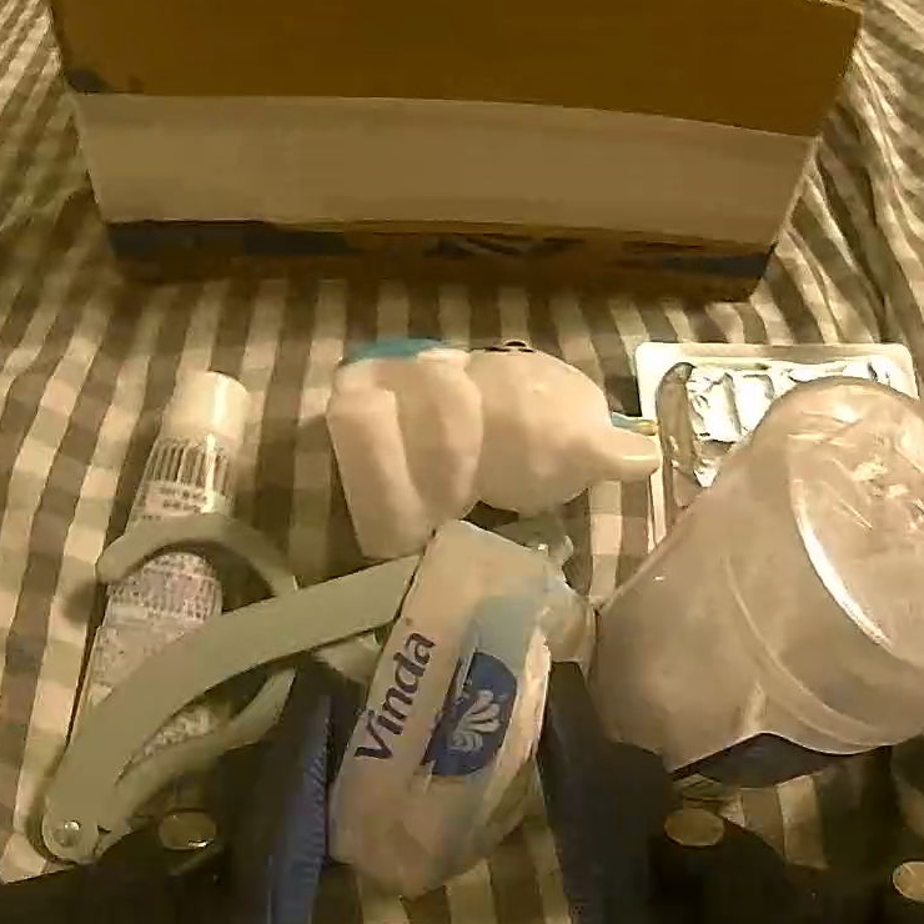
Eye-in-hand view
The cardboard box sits 16.9 centimeters from the camera.
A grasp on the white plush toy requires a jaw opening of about 3.5 centimeters.
